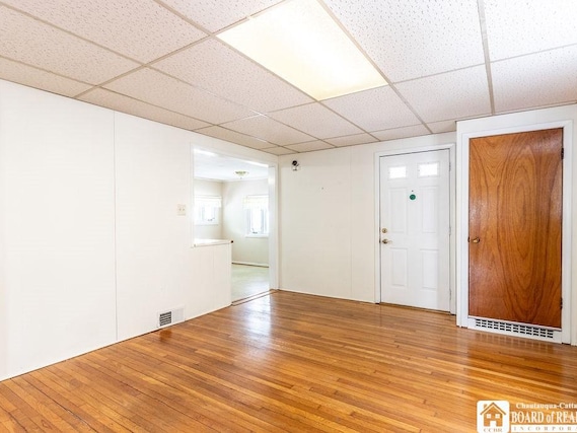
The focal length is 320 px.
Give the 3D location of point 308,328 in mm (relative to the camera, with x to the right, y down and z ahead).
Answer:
(231, 1285, 3679)

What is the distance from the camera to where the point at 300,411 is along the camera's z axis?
208 centimetres

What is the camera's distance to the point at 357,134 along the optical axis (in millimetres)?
4259

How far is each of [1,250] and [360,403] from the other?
293cm

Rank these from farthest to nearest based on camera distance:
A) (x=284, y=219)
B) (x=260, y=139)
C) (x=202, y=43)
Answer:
(x=284, y=219) > (x=260, y=139) > (x=202, y=43)

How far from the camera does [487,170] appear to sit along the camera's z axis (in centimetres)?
357

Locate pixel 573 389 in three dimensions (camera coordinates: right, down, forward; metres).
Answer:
(2.06, 1.26, 2.35)

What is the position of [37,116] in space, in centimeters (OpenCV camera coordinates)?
(-213, -85, 266)

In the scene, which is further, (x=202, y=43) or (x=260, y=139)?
(x=260, y=139)

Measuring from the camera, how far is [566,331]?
128 inches

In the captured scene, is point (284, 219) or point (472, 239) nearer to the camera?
point (472, 239)

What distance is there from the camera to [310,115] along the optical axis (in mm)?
3430

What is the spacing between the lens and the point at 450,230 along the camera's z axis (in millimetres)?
4230

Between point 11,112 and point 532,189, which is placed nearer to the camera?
point 11,112

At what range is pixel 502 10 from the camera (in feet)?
5.65

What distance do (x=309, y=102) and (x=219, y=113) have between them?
953mm

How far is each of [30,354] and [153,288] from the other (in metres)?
1.20

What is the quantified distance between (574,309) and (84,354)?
4746 millimetres

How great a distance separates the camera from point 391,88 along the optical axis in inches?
109

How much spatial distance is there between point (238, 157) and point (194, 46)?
2803 mm

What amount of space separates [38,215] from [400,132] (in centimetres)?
404

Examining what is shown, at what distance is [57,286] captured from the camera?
2781 millimetres

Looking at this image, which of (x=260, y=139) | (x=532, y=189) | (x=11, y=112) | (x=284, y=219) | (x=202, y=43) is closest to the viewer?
(x=202, y=43)
